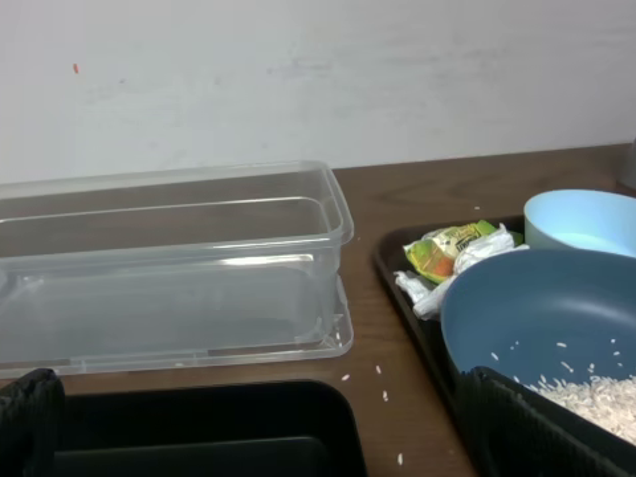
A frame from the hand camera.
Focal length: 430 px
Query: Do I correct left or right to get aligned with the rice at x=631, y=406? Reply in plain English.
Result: To center on the rice at x=631, y=406, the arm must translate right.
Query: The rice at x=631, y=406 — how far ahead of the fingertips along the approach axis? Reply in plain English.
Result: Projected onto the approach axis, the distance from the fingertips to the rice at x=631, y=406 comes to 11.5 cm.
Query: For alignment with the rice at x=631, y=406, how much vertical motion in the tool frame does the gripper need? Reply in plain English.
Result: To line the gripper up with the rice at x=631, y=406 in its own frame, it must move 12.9 cm down.
